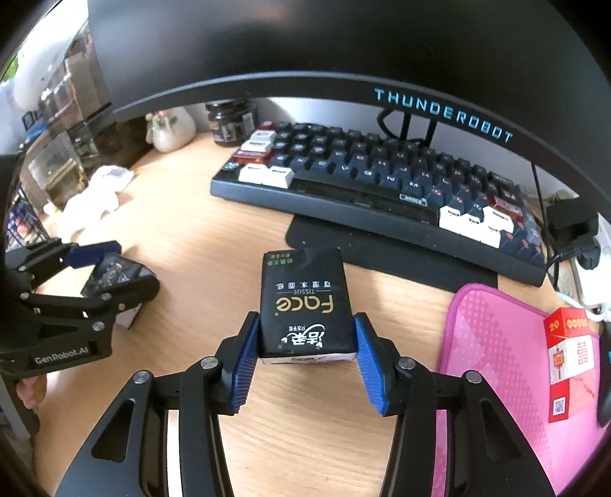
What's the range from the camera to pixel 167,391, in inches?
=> I'd estimate 2.5 inches.
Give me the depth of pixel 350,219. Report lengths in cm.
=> Depth: 16.7 centimeters.
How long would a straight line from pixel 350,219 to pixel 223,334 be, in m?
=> It comes to 0.117 meters.
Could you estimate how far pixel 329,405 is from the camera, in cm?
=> Roughly 10.7 centimeters from the viewpoint.
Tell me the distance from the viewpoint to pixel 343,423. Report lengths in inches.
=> Roughly 3.9 inches.
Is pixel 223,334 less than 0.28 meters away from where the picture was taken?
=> Yes.
